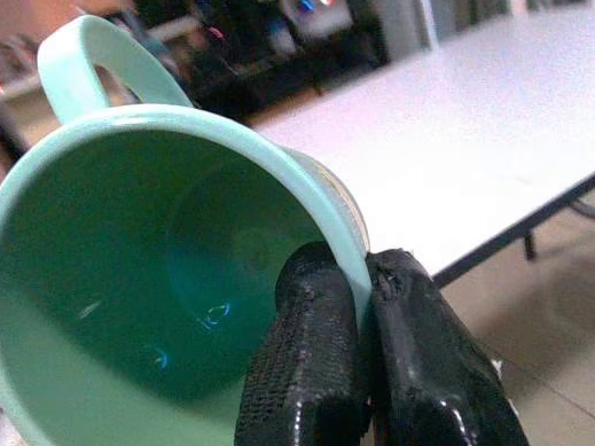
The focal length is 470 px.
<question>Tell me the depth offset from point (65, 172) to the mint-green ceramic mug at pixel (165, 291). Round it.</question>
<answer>5 centimetres</answer>
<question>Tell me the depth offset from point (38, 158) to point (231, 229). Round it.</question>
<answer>6 centimetres</answer>
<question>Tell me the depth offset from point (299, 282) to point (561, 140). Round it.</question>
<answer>37 centimetres</answer>
